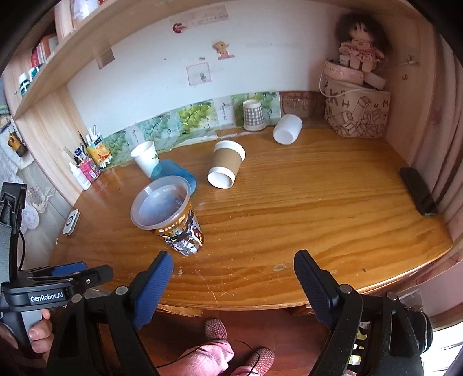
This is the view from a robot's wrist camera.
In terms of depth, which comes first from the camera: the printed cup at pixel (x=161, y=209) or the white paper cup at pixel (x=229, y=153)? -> The nearer one is the printed cup.
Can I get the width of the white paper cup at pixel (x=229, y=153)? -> That'd be about 0.054 metres.
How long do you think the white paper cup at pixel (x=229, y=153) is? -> That's around 0.101 metres.
